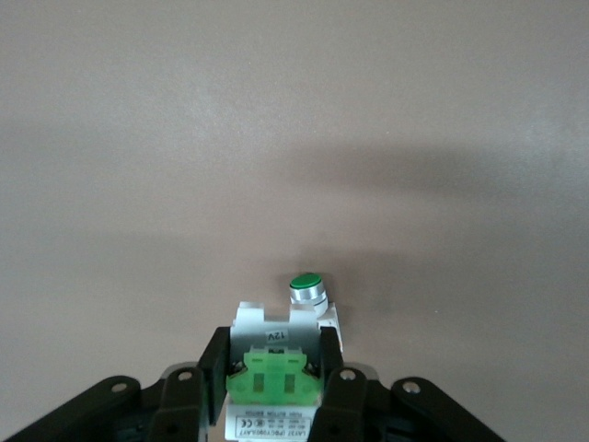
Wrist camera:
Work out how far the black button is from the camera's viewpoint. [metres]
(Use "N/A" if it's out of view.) N/A
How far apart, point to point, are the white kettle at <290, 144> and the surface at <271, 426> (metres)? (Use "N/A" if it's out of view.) N/A
What's farther from the viewpoint: the surface at <376, 178> or the green button? (Use "N/A" if it's out of view.) The surface at <376, 178>
